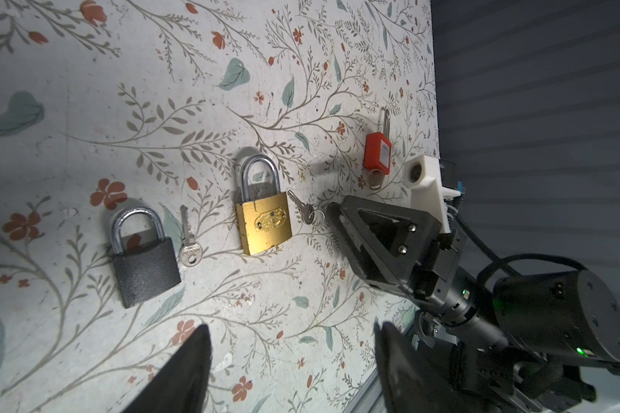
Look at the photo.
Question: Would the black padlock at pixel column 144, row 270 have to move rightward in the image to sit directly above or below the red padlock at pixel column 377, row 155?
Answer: Yes

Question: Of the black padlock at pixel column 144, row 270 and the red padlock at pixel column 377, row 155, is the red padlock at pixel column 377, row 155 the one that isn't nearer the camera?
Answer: Yes

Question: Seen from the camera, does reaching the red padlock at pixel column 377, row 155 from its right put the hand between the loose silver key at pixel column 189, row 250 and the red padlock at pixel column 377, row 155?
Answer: No

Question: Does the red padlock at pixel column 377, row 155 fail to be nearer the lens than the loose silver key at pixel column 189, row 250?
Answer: Yes

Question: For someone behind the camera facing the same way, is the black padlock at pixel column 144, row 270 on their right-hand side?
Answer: No

